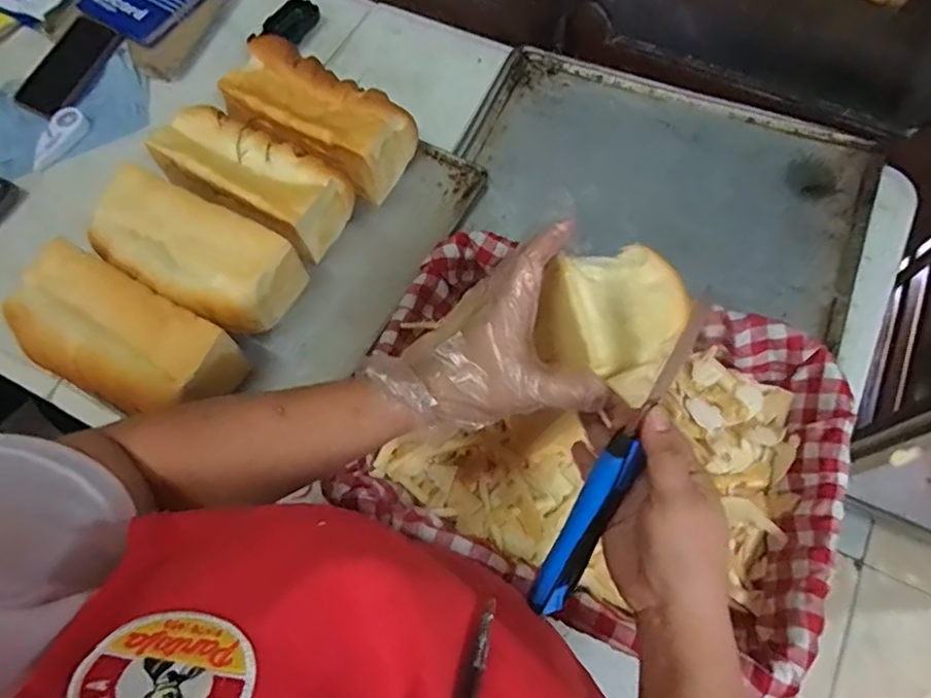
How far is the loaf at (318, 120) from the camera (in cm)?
71.7
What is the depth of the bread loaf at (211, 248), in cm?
63.1
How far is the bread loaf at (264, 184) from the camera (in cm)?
68.5
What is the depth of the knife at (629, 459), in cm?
36.8
